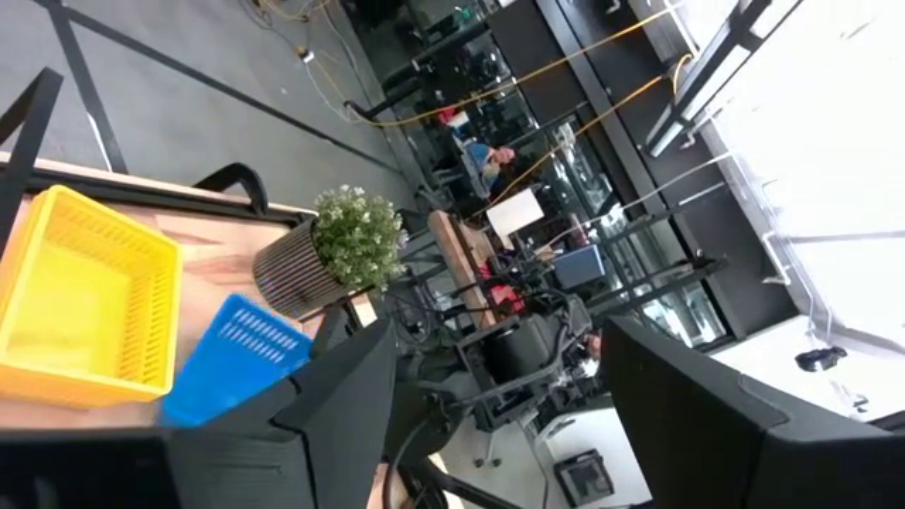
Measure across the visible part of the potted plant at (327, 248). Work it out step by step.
Real size ≈ 24.2 cm
Opposite edges: (255, 277), (400, 220)
Size in the image = sqrt((400 - 255)^2 + (277 - 220)^2) = 156 px
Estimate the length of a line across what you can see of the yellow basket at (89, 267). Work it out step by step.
Real size ≈ 16.2 cm
Opposite edges: (81, 406), (95, 202)
Size in the image = sqrt((95 - 81)^2 + (406 - 202)^2) = 204 px
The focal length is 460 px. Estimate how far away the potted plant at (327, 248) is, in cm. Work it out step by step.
Depth = focal length * real size / size in the image = 460 * 24.2 / 156 = 71.4 cm
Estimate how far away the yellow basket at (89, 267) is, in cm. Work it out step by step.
Depth = focal length * real size / size in the image = 460 * 16.2 / 204 = 36.5 cm
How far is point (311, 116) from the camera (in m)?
3.498
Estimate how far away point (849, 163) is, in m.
3.047
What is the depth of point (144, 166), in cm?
178.2
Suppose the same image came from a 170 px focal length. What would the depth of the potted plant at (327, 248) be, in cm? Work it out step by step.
Depth = focal length * real size / size in the image = 170 * 24.2 / 156 = 26.4 cm
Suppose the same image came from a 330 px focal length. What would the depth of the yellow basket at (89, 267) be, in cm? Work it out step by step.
Depth = focal length * real size / size in the image = 330 * 16.2 / 204 = 26.2 cm
